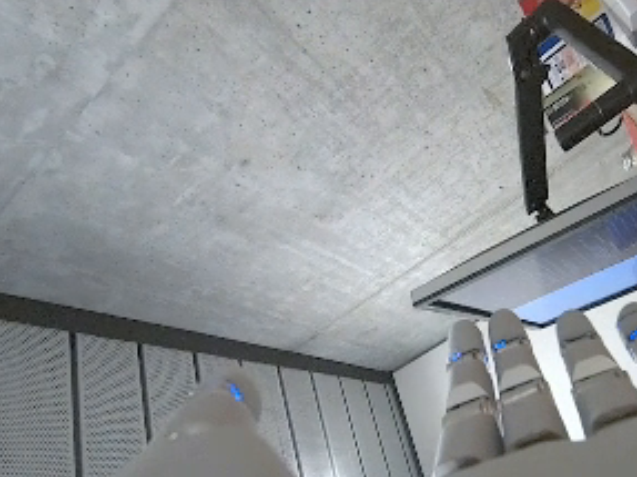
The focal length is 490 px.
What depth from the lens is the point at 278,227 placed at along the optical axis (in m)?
1.54

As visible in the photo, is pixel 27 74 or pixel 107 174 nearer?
pixel 27 74

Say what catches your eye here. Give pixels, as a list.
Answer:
- monitor [567, 260]

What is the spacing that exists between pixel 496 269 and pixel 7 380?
1297 millimetres

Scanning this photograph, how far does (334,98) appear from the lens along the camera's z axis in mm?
1229

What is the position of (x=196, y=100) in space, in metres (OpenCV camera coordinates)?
(-0.242, -0.258, 1.178)

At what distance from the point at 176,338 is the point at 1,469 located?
2.066 feet

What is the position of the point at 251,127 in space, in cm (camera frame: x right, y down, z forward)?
(-13.9, -22.8, 125.3)

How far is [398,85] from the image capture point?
123.4cm

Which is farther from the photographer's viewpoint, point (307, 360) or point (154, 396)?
point (307, 360)

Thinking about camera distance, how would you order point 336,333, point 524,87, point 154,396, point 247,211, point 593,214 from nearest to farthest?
1. point 593,214
2. point 524,87
3. point 247,211
4. point 154,396
5. point 336,333

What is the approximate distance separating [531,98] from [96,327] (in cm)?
139.8

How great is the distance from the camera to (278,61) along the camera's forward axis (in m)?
1.14

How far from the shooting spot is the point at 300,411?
6.641ft

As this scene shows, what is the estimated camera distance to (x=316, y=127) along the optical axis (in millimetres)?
1284

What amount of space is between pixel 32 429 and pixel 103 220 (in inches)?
20.23

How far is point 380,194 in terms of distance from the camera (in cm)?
151.1

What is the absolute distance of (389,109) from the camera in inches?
50.40
